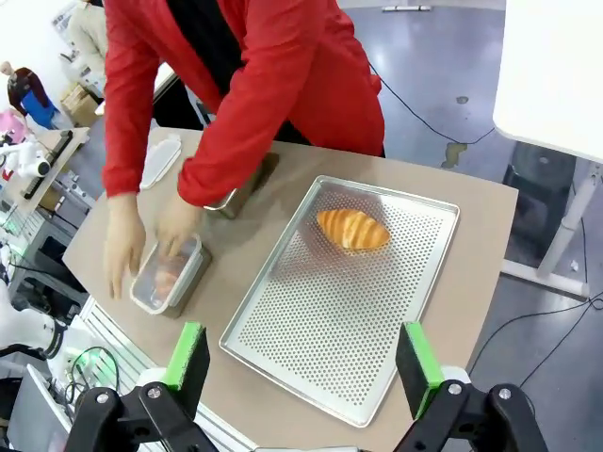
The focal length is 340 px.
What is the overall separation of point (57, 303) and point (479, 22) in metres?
4.104

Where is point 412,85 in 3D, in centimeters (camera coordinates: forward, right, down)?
(209.2, 74.1, -99.8)

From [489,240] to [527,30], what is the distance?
30.72 inches

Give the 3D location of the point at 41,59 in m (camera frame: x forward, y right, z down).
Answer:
(2.968, -3.292, -2.174)

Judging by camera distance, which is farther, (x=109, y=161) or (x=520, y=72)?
(x=520, y=72)

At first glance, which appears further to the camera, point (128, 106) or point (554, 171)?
point (554, 171)

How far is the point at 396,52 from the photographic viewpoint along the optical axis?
92.45 inches

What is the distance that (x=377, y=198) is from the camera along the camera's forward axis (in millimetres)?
651

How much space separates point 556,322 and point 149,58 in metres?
1.603

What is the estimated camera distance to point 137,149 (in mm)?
623

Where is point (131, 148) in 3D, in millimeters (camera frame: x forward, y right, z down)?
(610, -343, -168)

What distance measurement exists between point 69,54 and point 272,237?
14.915ft

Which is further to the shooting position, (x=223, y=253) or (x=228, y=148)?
(x=223, y=253)

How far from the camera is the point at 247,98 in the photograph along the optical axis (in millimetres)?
485

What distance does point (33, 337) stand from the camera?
72.2 cm

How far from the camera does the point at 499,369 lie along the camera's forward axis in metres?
1.088

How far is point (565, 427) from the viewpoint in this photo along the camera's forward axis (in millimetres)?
858

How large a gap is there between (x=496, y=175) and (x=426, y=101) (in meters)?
0.715

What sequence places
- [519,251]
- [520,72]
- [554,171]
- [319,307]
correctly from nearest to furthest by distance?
[319,307] < [520,72] < [554,171] < [519,251]

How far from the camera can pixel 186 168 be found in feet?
1.801

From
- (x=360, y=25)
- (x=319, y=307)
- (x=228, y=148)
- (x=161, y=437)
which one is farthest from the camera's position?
(x=360, y=25)

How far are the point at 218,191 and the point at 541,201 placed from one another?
1147mm

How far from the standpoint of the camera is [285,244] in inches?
26.53
